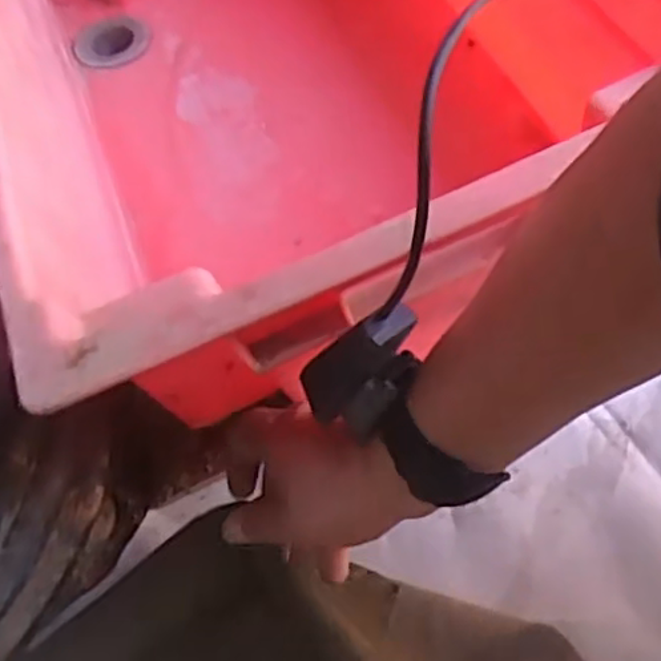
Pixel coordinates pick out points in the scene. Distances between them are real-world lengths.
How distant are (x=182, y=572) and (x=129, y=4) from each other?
54.5cm

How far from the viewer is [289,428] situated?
43.1cm

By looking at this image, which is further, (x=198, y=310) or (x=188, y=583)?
(x=188, y=583)

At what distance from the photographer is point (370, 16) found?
2.285ft

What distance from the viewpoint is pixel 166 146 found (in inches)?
26.81

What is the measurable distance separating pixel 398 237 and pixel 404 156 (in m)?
0.269

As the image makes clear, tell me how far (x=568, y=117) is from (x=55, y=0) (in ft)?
1.702

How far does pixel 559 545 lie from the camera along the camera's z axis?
487mm

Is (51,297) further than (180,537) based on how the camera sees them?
No

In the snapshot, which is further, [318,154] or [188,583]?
[318,154]

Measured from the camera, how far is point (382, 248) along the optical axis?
35.8 centimetres

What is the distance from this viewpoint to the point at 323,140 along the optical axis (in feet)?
2.090

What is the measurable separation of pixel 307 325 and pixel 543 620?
0.730 feet

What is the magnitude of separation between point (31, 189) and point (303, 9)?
0.372 metres

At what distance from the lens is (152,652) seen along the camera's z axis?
19.17 inches

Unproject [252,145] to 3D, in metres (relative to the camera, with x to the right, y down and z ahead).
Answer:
(-0.063, -0.152, 0.658)

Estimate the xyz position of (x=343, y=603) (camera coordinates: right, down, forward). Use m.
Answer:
(0.010, 0.150, 0.466)

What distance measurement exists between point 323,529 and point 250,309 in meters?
0.119

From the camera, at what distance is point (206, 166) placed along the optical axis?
2.165 ft

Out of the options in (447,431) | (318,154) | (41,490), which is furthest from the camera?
(318,154)

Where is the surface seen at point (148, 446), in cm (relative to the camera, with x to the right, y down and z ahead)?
(-12.3, 7.8, 59.2)

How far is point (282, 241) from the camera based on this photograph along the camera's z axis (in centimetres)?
61.4

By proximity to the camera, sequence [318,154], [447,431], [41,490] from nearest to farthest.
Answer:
[447,431]
[41,490]
[318,154]
